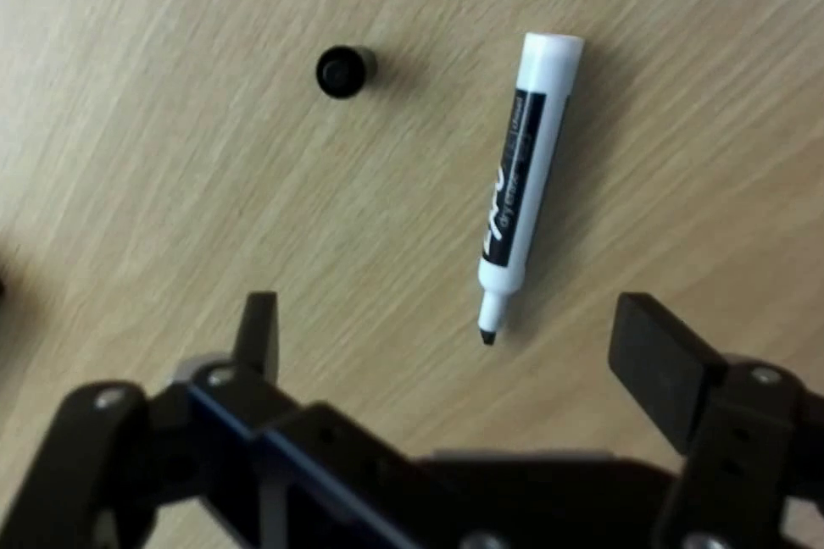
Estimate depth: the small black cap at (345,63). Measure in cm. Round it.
around 21 cm
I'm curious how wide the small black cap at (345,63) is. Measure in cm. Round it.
around 2 cm
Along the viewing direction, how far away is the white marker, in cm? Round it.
around 19 cm
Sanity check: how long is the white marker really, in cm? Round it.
around 11 cm
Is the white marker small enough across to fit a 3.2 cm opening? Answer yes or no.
yes
